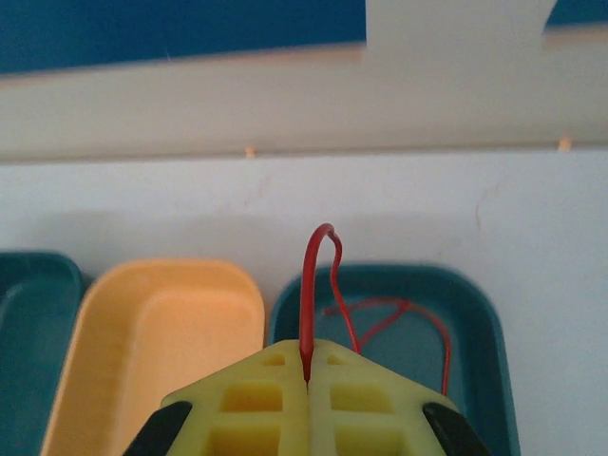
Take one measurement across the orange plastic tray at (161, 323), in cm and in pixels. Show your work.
Real size ~ 17.9 cm
Edge pixels: (53, 409), (239, 269)
Size in pixels = sqrt((239 - 53)**2 + (409 - 269)**2) = 233 px
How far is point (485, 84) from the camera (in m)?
0.313
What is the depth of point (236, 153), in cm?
43.8
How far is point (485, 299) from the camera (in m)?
0.260
